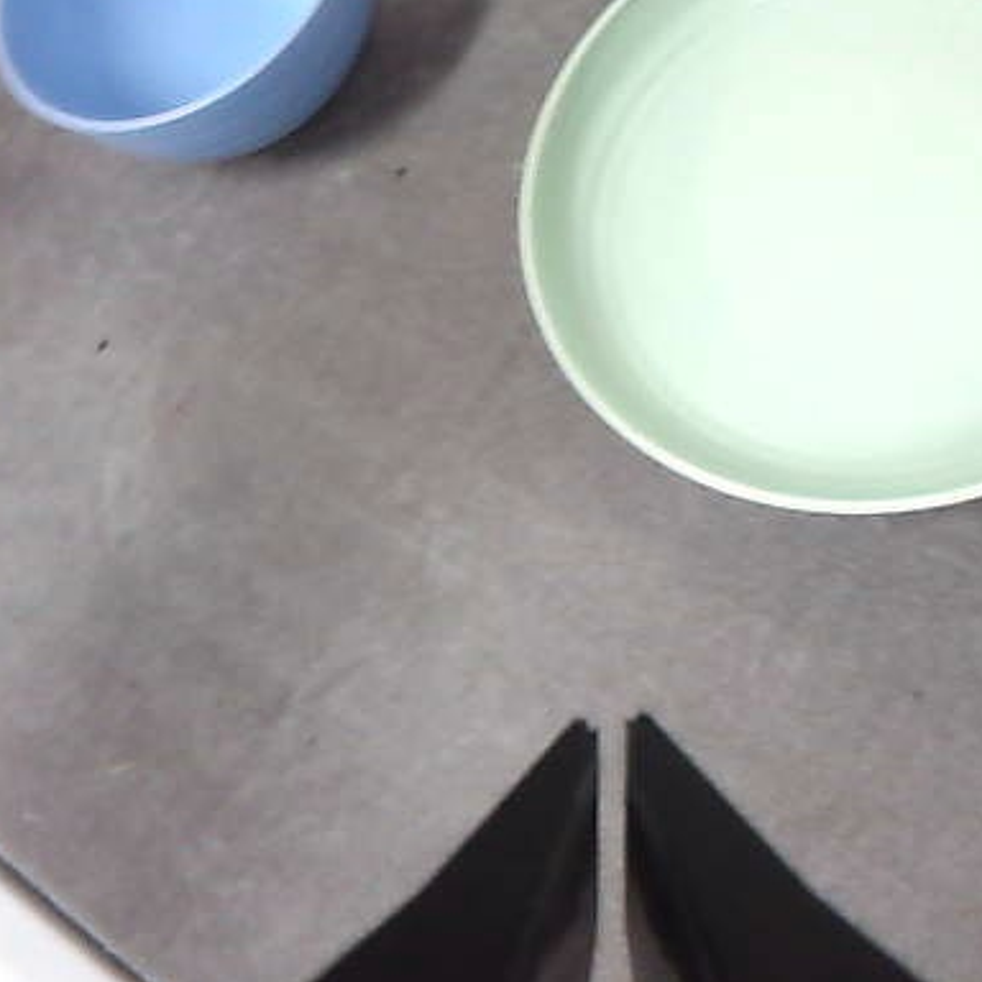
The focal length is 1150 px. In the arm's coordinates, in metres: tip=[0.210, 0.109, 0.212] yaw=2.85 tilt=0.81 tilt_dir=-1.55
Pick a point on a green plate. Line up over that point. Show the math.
Green plate: pixel (896, 182)
Spot straight below the gripper: (835, 874)
Error right in the picture ≈ 0.032 m
Error up in the picture ≈ 0.192 m
Picture right, in the arm's axes = (cos(yaw), sin(yaw)) = (cos(2.85), sin(2.85)) = (-0.958, 0.287)
Picture up, in the arm's axes = (-sin(yaw), cos(yaw)) = (-0.287, -0.958)
Move = error right * picture right + error up * picture up = 0.032 * (-0.958, 0.287) + 0.192 * (-0.287, -0.958) = (-0.086, -0.175) m
New position = tip + move = (0.210, 0.109) + (-0.086, -0.175) = (0.124, -0.066) m
Length of the move = sqrt((-0.086)^2 + (-0.175)^2) = 0.195 m
Lined up already (within 0.02 m)? 0.195 >= 0.02, so no
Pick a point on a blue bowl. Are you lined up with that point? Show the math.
Blue bowl: pixel (180, 16)
Spot straight below the gripper: (835, 874)
Error right in the picture ≈ -0.216 m
Error up in the picture ≈ 0.303 m
Picture right, in the arm's axes = (cos(yaw), sin(yaw)) = (cos(2.85), sin(2.85)) = (-0.958, 0.287)
Picture up, in the arm's axes = (-sin(yaw), cos(yaw)) = (-0.287, -0.958)
Move = error right * picture right + error up * picture up = -0.216 * (-0.958, 0.287) + 0.303 * (-0.287, -0.958) = (0.120, -0.352) m
New position = tip + move = (0.210, 0.109) + (0.120, -0.352) = (0.330, -0.243) m
Length of the move = sqrt(0.120^2 + (-0.352)^2) = 0.372 m
Lined up (within 0.02 m)? 0.372 >= 0.02, so no
